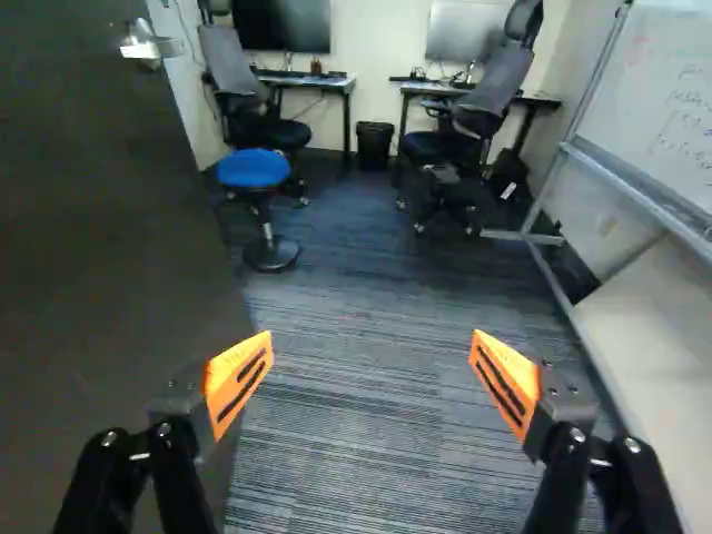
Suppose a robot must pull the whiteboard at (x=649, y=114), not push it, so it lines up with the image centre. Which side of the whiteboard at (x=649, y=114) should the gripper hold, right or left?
Left.

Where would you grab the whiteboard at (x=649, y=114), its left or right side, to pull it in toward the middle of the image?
Left.

